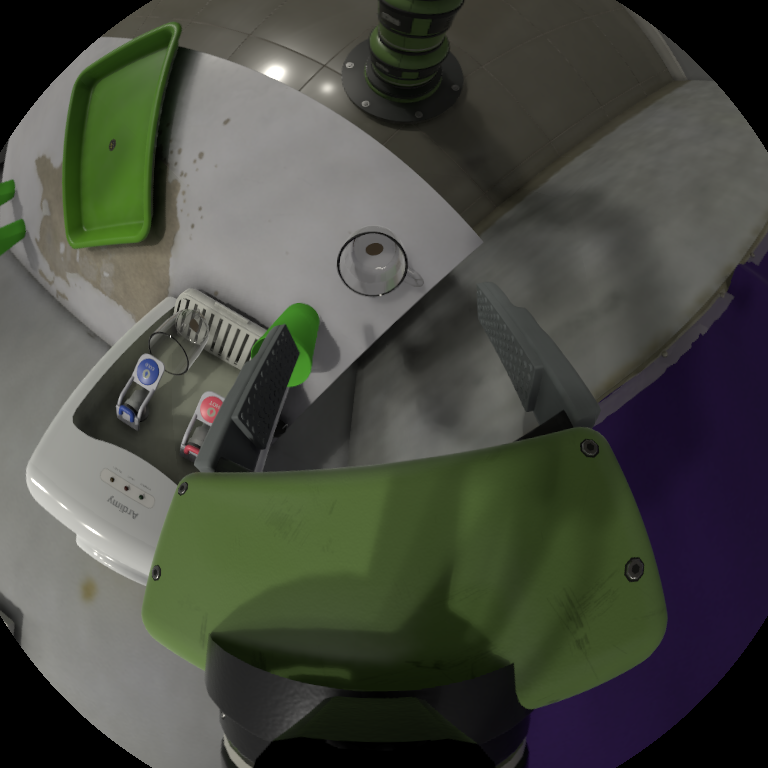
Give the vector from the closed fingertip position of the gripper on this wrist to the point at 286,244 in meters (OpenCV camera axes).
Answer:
(-0.125, -0.145, 0.160)

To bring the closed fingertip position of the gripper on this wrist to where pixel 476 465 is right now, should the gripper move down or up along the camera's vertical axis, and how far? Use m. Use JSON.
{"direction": "down", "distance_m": 0.049}

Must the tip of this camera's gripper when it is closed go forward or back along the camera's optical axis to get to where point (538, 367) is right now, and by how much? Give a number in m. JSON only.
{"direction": "back", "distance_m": 0.067}

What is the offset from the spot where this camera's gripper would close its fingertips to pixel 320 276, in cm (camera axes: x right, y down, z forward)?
(-8.3, -10.9, 19.4)

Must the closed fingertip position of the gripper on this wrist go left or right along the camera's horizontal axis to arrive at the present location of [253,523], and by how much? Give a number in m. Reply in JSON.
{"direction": "left", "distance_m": 0.024}

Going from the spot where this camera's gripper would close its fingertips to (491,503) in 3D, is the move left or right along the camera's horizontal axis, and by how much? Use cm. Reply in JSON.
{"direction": "right", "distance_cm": 1.9}

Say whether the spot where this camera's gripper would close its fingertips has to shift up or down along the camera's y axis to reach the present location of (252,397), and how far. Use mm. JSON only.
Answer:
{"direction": "down", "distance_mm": 41}

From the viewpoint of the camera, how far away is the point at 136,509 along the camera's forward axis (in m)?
0.15

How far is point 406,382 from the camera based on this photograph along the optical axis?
2.363 feet

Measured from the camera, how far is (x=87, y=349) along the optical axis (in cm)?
33.3

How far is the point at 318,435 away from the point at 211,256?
538mm

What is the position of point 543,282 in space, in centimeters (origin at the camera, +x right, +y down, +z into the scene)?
(34.4, -21.9, 48.5)

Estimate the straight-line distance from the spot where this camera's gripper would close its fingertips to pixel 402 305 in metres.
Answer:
0.24

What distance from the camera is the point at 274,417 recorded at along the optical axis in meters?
0.12

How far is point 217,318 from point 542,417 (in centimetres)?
39.5

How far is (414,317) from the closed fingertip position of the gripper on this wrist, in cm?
78.1

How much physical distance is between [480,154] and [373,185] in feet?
2.80

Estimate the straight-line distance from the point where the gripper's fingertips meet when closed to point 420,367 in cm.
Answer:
57.1

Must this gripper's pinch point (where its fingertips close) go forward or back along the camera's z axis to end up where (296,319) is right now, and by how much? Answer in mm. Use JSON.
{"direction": "forward", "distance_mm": 175}

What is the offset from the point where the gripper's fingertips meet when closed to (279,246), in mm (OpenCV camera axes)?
(-135, -144, 161)
